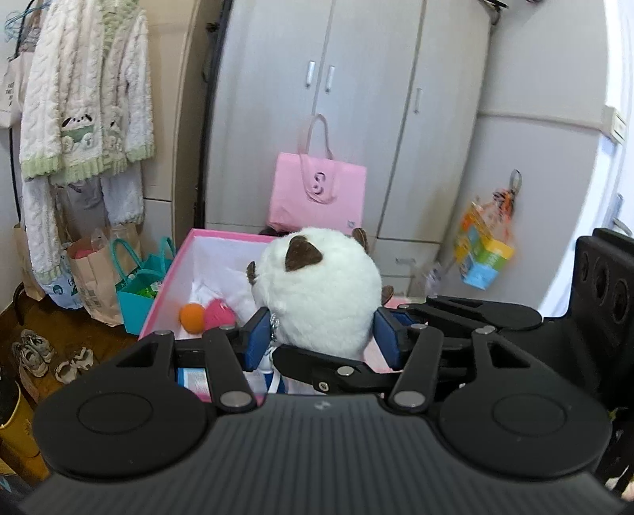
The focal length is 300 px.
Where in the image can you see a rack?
(11,158)

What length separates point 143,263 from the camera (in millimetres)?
992

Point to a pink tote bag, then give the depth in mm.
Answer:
(317,194), 987 mm

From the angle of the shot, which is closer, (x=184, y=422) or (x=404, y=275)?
(x=184, y=422)

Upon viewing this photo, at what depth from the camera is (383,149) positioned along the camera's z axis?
1.073 metres

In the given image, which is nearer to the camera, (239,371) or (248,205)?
(239,371)

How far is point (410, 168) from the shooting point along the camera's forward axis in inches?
44.38

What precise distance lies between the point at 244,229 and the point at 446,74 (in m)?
1.026

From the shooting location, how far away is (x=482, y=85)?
1010mm

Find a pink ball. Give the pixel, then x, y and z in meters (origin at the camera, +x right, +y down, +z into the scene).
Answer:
(220, 314), at (-0.122, 0.086, 0.341)

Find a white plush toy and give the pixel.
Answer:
(320, 293)

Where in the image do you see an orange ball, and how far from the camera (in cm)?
(192, 317), 35.2 cm

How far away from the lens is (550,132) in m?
0.694

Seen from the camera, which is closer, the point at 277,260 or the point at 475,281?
the point at 277,260

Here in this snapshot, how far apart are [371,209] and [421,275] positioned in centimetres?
42.0

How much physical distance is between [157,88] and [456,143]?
48.62 inches

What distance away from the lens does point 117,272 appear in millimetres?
879

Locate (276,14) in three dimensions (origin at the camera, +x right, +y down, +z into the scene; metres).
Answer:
(-0.150, -0.794, 0.784)

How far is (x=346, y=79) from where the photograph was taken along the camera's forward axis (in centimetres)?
93.3

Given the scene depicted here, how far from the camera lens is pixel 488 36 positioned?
35.25 inches

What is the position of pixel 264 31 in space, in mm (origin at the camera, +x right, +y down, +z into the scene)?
(-193, -729, 809)

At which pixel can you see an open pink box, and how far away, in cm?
[205, 254], 43.6 cm

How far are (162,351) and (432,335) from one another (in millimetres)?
93
